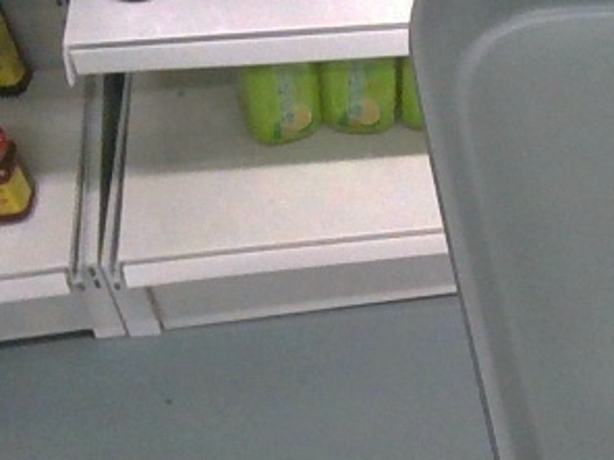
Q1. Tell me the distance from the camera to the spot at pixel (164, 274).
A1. around 104.5 cm

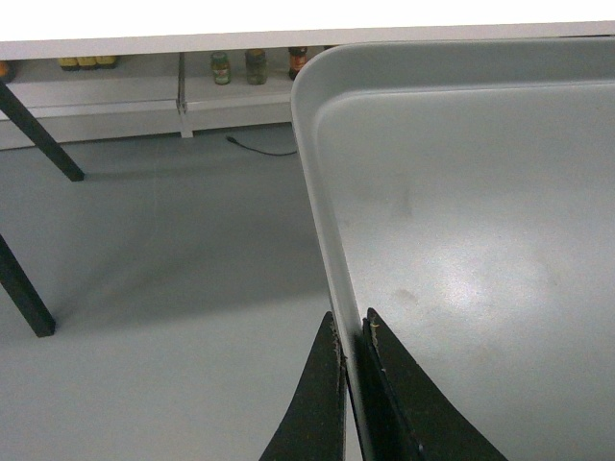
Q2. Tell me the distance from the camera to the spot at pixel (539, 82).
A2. around 16.8 cm

